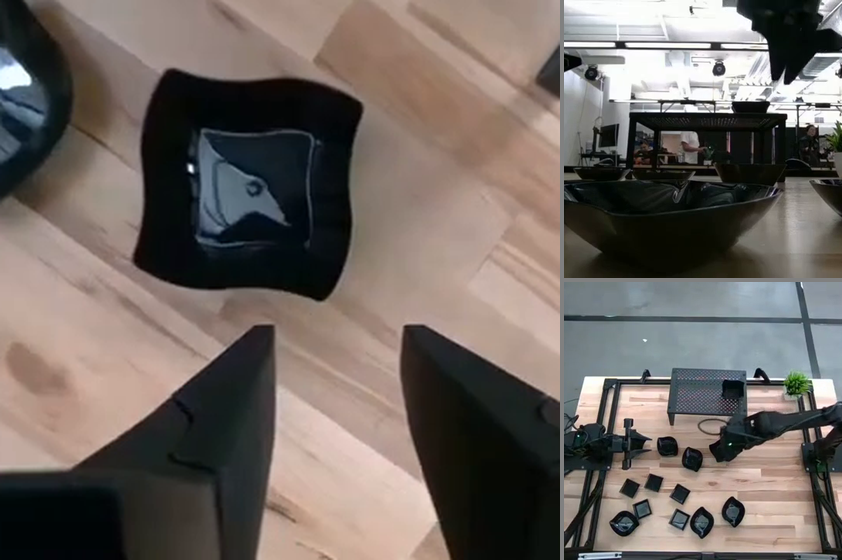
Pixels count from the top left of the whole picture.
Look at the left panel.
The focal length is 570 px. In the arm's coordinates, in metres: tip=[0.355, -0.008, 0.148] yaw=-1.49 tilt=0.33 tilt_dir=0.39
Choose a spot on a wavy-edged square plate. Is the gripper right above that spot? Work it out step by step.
Wavy-edged square plate: at (249, 188)
Where the gripper would land: (350, 271)
Offset right in the image ≈ -0.047 m
Offset up in the image ≈ 0.039 m
Image right, in the arm's axes = (cos(yaw), sin(yaw)) = (cos(-1.49), sin(-1.49)) = (0.081, -0.997)
Image up, in the arm's axes = (-sin(yaw), cos(yaw)) = (0.997, 0.081)
Move = offset right × image right + offset up × image up = -0.047 × (0.081, -0.997) + 0.039 × (0.997, 0.081) = (0.035, 0.050) m
Goal = tip + move = (0.355, -0.008) + (0.035, 0.050) = (0.390, 0.042) m
Distance to move = √(0.035² + 0.050²) = 0.061 m
Lined up (within 0.02 m)? 0.061 ≥ 0.02, so no
